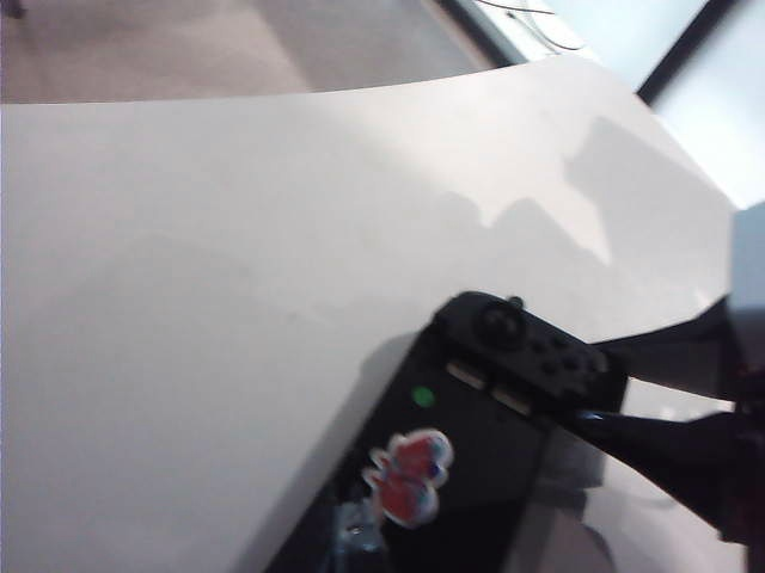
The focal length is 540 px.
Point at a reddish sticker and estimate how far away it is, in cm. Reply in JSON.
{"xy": [408, 476], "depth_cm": 23.9}
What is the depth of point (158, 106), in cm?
34.6
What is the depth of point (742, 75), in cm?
119.9
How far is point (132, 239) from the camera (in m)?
0.29
